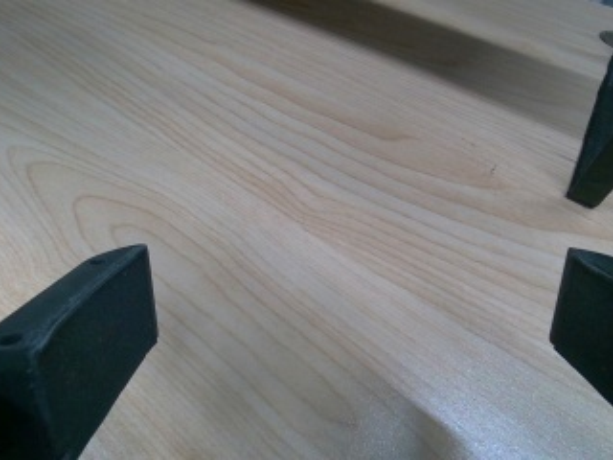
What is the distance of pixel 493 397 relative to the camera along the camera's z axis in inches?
6.58

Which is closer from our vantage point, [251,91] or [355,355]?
[355,355]

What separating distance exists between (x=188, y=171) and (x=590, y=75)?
363 millimetres

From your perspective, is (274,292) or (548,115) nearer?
(274,292)

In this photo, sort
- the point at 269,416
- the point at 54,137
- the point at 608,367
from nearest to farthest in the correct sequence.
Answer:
the point at 608,367, the point at 269,416, the point at 54,137

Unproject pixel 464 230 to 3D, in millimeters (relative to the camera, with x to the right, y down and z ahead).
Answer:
(87, 1, 227)

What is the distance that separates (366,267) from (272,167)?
0.085m

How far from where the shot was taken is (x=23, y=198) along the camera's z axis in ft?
0.704

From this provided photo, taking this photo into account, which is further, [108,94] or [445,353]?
[108,94]

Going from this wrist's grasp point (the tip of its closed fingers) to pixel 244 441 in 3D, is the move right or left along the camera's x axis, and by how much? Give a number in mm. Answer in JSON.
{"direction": "left", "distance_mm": 34}

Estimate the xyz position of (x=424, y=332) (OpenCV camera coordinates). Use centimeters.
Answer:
(5.3, 4.6, 18.4)

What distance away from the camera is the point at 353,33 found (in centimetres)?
37.1

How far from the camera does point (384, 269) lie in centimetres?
20.5

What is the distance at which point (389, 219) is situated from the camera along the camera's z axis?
22.8 centimetres

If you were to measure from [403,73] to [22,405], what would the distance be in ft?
1.101

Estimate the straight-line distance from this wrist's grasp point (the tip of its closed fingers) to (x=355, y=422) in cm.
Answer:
7.8

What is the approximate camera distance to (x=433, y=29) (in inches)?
15.48

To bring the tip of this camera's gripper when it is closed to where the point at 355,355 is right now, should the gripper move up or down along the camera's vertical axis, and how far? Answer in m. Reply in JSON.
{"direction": "down", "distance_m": 0.044}

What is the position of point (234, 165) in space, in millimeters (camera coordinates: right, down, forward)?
(-42, -38, 245)

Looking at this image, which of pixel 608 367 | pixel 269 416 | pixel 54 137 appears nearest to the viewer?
pixel 608 367

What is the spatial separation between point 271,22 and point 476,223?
0.261m

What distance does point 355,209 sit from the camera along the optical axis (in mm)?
230

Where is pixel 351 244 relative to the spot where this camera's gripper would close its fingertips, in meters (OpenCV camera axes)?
(0.012, -0.001, 0.102)

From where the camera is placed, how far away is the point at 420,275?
0.673ft

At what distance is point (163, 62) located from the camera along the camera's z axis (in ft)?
1.021

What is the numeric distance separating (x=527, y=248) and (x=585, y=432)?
94 millimetres

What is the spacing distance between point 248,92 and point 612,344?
0.880ft
